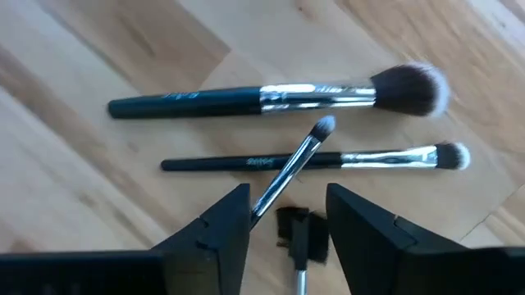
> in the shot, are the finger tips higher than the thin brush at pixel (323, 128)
no
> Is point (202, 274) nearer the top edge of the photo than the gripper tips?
no
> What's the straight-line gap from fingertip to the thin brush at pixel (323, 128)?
2.9 cm
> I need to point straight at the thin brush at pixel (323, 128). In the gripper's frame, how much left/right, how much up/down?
right: 1.2 cm / up: 2.6 cm
